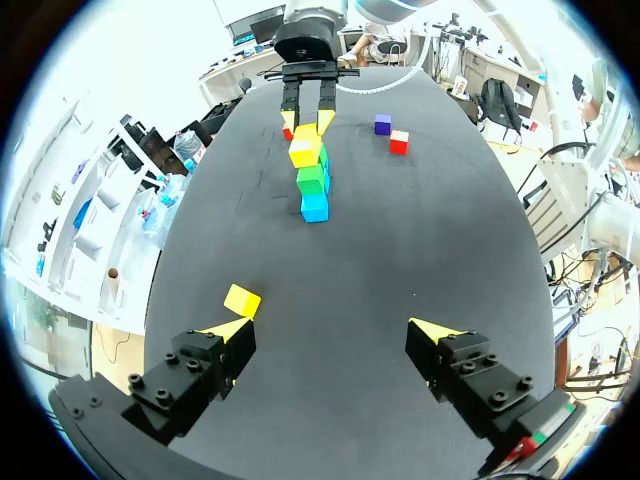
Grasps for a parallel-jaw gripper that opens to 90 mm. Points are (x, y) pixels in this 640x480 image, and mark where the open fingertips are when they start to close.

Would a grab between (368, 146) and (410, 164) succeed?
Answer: No

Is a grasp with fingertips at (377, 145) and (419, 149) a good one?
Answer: Yes

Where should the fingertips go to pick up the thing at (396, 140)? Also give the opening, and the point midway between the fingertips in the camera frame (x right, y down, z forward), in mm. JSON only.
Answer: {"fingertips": [[384, 144], [412, 148]], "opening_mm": 51, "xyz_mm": [121, -172, 328]}

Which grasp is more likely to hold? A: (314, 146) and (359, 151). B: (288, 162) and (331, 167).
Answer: B

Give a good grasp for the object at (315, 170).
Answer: [[288, 167], [328, 162]]

